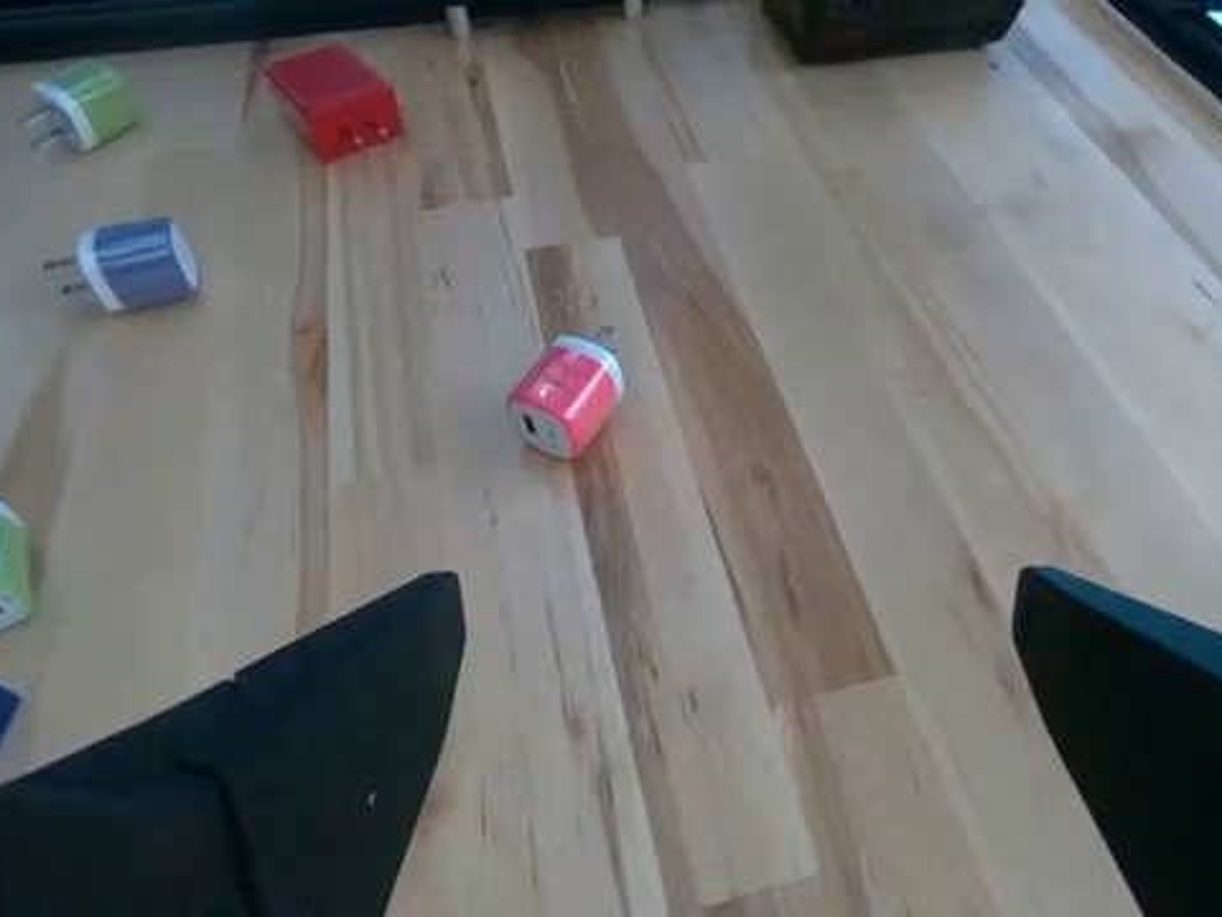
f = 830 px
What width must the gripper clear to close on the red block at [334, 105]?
about 48 millimeters

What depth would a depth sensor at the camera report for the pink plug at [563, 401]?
about 293 millimeters

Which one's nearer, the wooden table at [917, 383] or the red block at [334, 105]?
the wooden table

